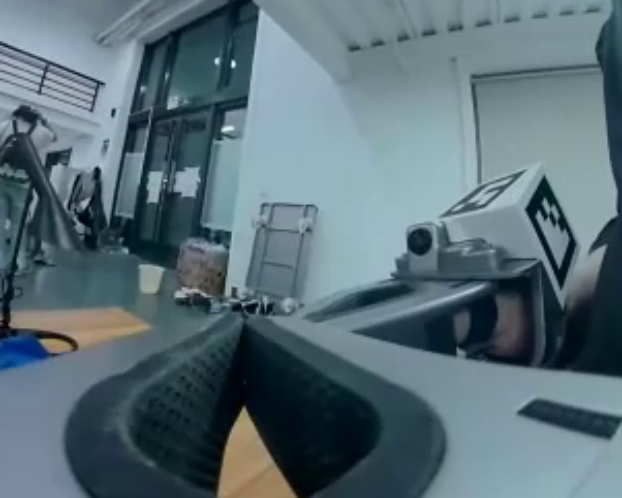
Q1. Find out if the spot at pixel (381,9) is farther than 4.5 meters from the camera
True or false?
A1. false

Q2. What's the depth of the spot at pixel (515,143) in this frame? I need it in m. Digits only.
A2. 2.431

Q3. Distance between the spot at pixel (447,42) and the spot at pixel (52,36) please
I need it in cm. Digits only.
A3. 628.7

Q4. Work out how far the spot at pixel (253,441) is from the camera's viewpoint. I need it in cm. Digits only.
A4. 55.7

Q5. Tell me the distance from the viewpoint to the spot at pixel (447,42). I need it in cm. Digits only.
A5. 233.3

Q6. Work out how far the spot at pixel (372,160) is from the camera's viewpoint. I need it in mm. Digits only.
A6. 2757

